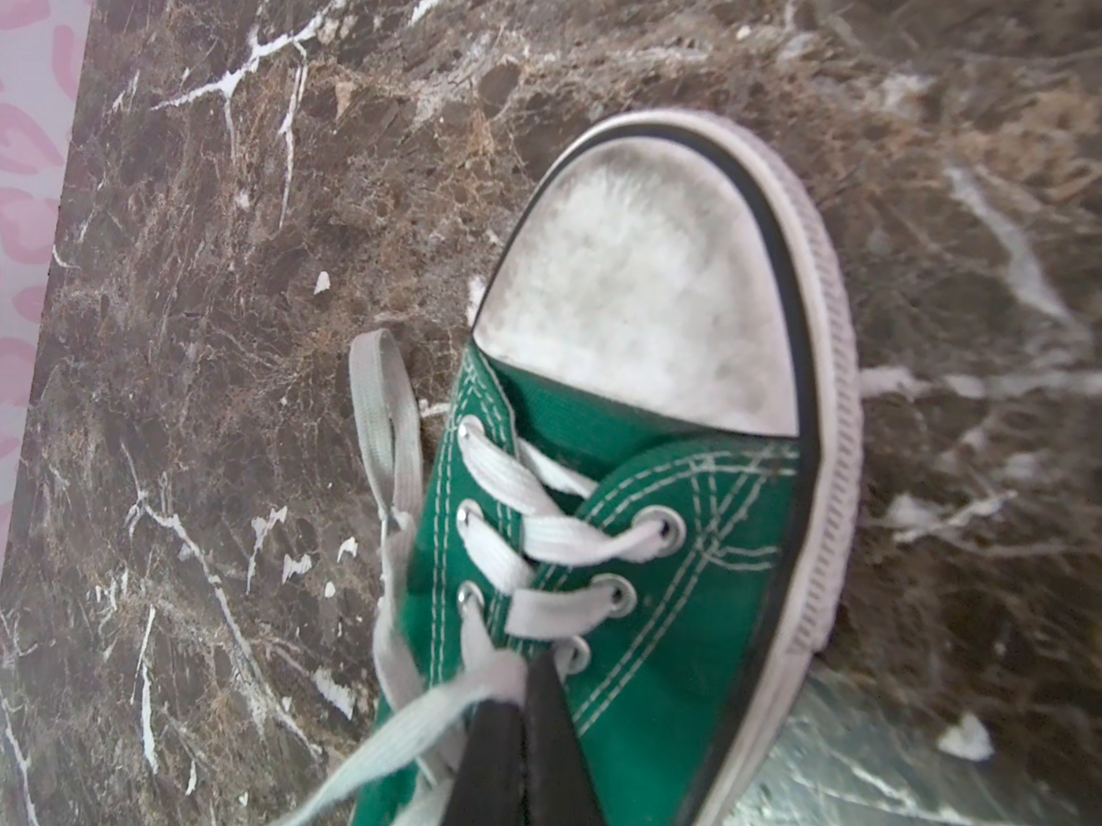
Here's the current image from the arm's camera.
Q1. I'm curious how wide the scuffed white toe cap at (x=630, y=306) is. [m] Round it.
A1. Somewhere near 0.06 m.

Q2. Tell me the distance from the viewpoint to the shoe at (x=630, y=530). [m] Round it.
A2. It's roughly 0.10 m from the lens.

